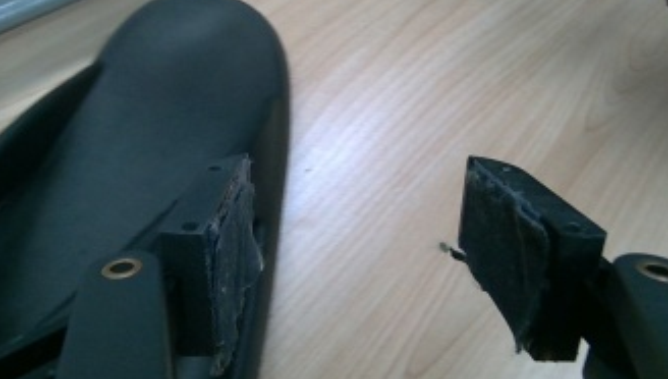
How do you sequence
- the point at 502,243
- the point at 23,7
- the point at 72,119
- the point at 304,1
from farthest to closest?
1. the point at 304,1
2. the point at 23,7
3. the point at 72,119
4. the point at 502,243

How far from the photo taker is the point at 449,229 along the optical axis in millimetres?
220

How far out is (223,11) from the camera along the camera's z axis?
9.05 inches

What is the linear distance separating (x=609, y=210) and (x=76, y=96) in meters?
0.272

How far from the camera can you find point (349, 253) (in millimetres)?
203

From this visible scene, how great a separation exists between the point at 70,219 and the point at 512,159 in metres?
0.219

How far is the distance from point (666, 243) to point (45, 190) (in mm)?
303

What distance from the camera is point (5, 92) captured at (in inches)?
8.02

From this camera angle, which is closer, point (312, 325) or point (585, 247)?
point (585, 247)

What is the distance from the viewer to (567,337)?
0.078 metres

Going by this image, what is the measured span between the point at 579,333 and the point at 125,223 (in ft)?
0.515

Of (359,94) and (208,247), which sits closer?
(208,247)

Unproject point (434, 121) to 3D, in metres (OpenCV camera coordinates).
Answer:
(0.056, -0.038, 0.250)

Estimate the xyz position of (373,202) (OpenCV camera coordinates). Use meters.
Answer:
(0.019, 0.006, 0.218)

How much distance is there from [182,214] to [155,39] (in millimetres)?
169

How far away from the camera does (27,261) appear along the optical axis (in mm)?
159

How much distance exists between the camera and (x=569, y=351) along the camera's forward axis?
0.260ft

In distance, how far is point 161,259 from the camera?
0.234 feet

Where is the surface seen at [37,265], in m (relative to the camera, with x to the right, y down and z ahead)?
(-0.111, 0.029, 0.159)

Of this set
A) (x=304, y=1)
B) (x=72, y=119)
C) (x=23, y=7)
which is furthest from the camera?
(x=304, y=1)

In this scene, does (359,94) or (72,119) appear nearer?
(72,119)

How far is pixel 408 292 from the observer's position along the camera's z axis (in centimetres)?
20.1

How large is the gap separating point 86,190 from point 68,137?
0.026m
